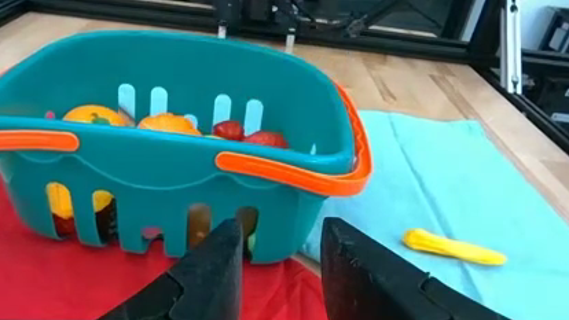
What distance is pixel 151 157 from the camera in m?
0.22

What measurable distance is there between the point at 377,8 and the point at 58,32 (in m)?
0.49

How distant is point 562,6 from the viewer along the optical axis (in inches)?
143.56

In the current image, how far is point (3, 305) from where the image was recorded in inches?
9.00

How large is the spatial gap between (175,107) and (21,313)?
0.644 ft

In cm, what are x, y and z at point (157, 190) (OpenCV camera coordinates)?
(-6.7, 1.6, 22.8)

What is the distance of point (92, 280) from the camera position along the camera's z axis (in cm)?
25.4

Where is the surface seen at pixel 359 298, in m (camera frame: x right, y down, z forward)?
(0.013, 0.024, 0.080)

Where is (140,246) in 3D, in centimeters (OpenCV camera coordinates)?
(-8.8, 5.3, 26.5)

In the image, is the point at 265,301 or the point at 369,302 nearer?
the point at 369,302

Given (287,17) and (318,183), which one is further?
(287,17)

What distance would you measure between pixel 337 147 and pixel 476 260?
0.450ft

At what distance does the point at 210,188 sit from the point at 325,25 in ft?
1.90

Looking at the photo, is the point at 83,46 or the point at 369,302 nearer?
the point at 369,302

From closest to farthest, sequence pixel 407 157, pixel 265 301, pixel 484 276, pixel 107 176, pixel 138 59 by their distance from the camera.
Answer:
1. pixel 107 176
2. pixel 265 301
3. pixel 484 276
4. pixel 138 59
5. pixel 407 157

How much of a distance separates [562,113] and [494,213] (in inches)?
21.01

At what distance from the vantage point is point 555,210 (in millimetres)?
413

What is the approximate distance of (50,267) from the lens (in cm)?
25.5

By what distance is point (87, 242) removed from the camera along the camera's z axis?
0.27 m

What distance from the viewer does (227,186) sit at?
0.23 m

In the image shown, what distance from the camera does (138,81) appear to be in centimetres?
35.3

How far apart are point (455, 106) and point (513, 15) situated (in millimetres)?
219

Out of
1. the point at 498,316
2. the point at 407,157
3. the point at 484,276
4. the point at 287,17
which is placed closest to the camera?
the point at 498,316
